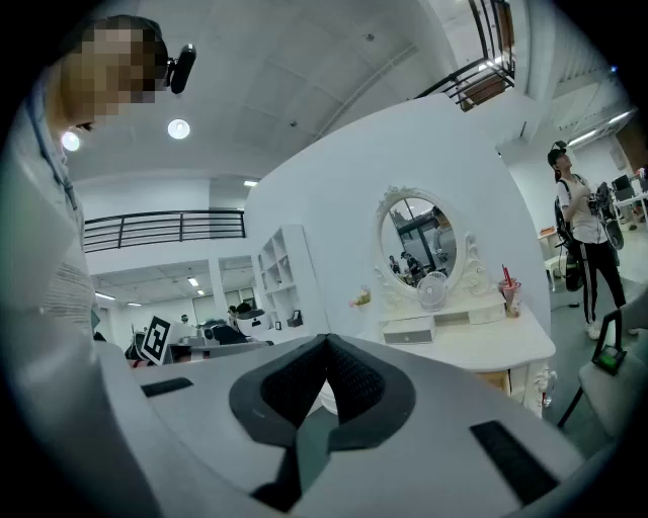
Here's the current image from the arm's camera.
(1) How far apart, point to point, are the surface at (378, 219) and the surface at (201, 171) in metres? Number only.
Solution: 4.83
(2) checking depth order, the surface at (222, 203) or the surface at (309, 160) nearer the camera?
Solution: surface at (309, 160)
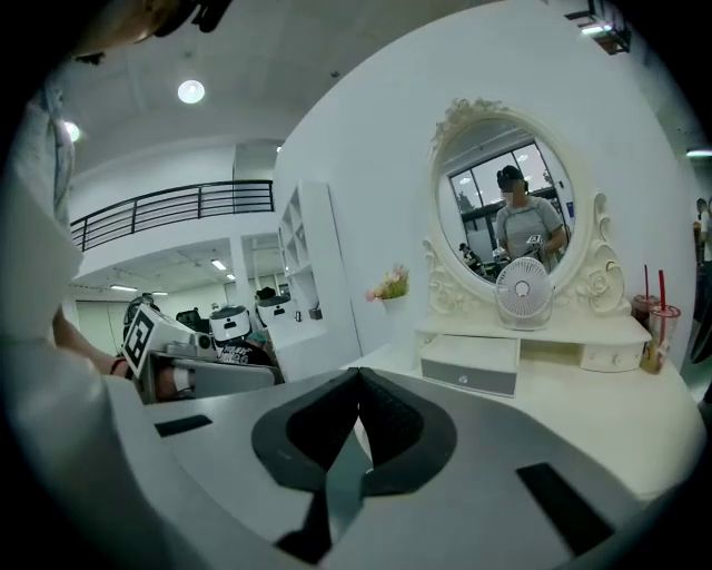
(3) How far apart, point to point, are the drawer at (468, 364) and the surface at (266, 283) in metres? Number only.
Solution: 5.01
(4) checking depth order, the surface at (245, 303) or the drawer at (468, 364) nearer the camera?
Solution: drawer at (468, 364)
